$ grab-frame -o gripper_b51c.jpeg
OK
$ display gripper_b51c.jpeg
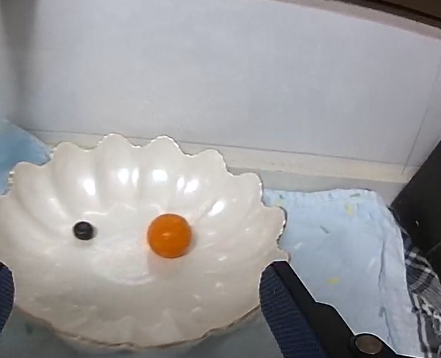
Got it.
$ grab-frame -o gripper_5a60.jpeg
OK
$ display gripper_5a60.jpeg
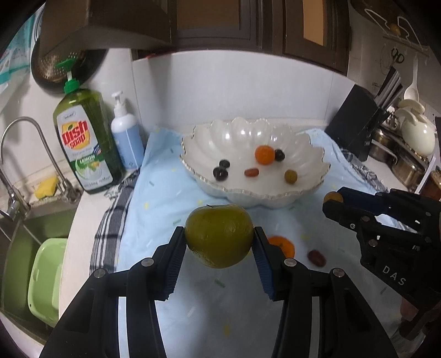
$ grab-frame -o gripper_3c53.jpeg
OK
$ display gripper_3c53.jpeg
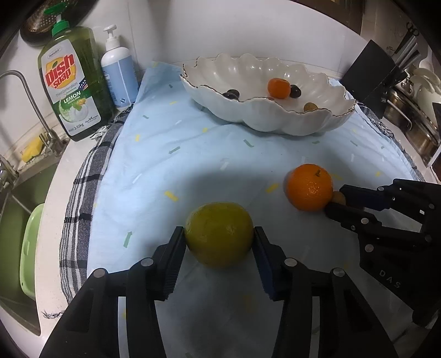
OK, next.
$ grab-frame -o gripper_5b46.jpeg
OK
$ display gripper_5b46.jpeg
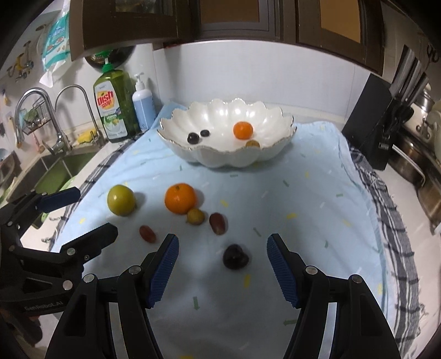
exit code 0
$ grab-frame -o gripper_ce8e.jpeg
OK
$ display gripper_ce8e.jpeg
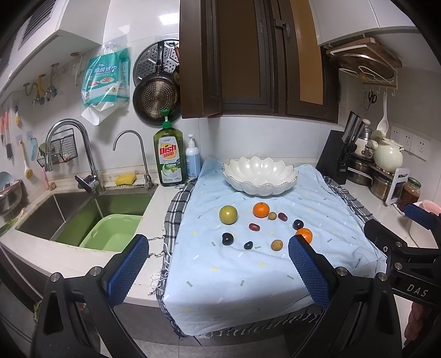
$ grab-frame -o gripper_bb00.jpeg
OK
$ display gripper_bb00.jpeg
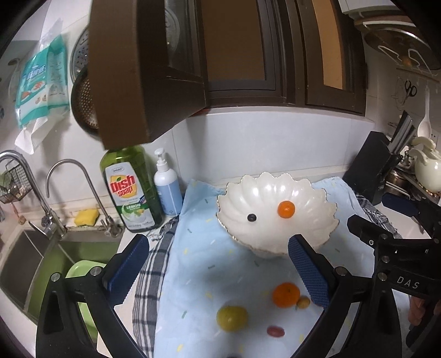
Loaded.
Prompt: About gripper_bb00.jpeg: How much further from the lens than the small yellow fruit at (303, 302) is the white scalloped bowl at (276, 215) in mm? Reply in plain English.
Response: The white scalloped bowl at (276, 215) sits 207 mm further back.

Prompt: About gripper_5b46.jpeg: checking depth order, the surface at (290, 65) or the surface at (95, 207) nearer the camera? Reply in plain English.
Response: The surface at (95, 207) is nearer.

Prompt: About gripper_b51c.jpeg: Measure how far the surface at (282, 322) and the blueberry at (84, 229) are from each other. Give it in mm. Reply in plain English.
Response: I get 314 mm.

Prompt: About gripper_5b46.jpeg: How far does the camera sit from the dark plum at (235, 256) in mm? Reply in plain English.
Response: Roughly 170 mm.

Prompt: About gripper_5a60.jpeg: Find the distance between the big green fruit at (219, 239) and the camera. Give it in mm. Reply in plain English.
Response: I'd estimate 95 mm.

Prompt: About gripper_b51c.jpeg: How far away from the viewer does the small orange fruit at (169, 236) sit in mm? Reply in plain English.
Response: It's about 367 mm away.

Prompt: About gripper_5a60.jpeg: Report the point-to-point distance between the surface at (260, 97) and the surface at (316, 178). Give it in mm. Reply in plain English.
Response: Straight line: 268 mm.

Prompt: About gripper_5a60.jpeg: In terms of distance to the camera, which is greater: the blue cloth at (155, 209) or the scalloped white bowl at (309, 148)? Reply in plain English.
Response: The scalloped white bowl is farther.

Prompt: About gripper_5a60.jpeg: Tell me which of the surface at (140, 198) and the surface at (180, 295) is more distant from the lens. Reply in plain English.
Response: The surface at (140, 198) is the farther one.

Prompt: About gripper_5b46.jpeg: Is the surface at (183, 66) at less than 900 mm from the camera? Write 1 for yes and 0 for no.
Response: 1

